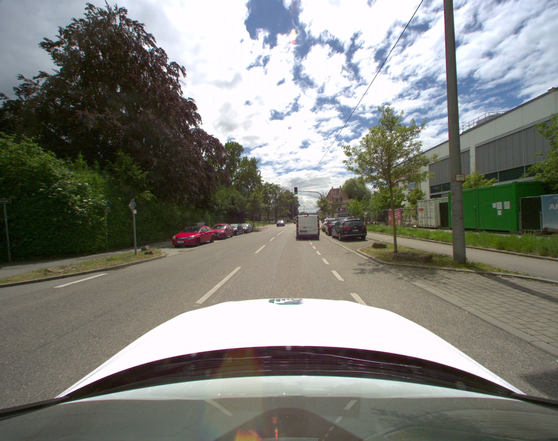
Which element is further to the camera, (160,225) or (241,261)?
(160,225)

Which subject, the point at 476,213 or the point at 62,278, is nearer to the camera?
the point at 62,278

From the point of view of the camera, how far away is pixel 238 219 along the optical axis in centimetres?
3831

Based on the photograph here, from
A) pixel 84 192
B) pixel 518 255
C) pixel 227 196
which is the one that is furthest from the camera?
pixel 227 196

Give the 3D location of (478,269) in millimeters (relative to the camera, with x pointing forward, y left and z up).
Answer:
(5398, -5054, -1280)

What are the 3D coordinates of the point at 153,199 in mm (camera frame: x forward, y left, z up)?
(15272, 9456, 1453)

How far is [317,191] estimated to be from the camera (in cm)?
3174

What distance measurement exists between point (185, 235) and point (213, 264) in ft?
26.1

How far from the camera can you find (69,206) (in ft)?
34.9

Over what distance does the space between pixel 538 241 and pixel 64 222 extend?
19466 millimetres

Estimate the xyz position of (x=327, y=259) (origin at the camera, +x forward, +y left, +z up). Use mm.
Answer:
(8095, -1748, -1535)

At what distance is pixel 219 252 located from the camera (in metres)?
10.3

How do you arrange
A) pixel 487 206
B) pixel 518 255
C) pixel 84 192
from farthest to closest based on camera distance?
pixel 487 206 > pixel 84 192 > pixel 518 255

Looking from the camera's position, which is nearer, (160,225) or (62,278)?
(62,278)

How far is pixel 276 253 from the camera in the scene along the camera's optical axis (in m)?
9.78

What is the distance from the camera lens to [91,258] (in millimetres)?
9909

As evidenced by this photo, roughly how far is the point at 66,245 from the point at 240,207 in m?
24.2

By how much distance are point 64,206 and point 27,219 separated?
1.37 metres

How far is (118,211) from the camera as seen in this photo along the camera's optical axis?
1317cm

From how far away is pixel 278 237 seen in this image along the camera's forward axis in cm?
1850

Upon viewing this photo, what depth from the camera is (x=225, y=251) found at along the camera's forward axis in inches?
429

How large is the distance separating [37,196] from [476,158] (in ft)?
124

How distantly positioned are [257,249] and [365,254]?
533 centimetres
